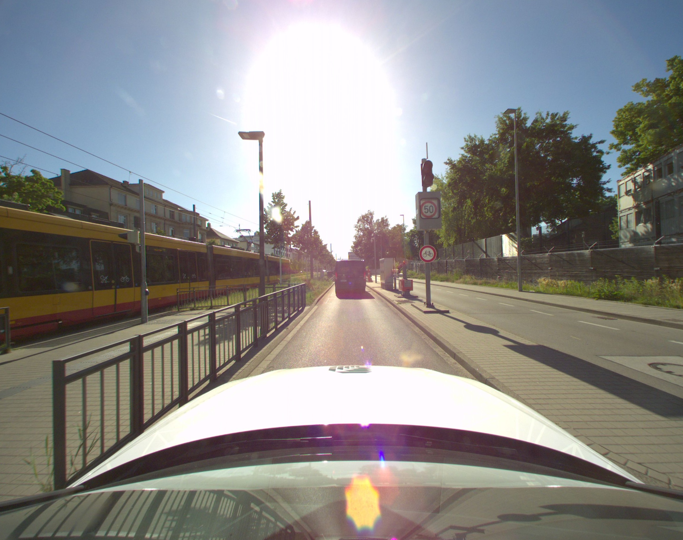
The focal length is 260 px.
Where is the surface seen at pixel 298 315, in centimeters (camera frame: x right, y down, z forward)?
(-151, 148, 812)

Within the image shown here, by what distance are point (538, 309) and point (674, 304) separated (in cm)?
372

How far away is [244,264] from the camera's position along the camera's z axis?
2044 cm

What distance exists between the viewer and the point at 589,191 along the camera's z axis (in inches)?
792

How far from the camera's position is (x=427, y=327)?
238 inches

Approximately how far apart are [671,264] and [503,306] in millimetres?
5768

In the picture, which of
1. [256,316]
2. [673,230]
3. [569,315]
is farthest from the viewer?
[673,230]

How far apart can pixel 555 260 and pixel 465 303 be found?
7.67 m

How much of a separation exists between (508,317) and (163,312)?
12627 mm

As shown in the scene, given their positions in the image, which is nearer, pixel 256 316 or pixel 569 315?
pixel 256 316

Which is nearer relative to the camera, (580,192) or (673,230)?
(673,230)

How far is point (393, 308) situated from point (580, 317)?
18.1 feet

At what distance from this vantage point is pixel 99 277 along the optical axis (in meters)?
8.23

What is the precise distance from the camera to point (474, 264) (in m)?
23.0

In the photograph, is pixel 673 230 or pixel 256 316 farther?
pixel 673 230

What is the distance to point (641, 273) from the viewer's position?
32.9ft

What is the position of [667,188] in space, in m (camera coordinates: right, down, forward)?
(22.16, -5.45, 17.63)

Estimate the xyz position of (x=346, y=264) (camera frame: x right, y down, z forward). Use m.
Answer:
(0.00, -0.25, 15.96)

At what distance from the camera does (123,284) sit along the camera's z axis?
8.92m

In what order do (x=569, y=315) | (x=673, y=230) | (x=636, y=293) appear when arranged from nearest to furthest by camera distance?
(x=569, y=315)
(x=636, y=293)
(x=673, y=230)

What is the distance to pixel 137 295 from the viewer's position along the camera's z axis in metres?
9.53

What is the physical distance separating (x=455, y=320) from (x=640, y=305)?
7061 mm

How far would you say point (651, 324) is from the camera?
6575 millimetres
